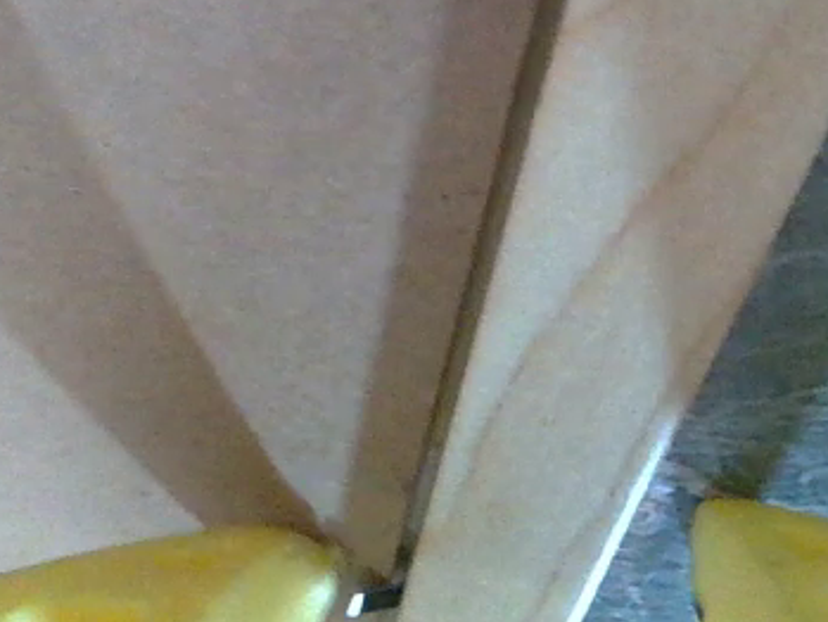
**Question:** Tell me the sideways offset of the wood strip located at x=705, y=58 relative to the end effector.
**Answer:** 0.014 meters right, roughly.

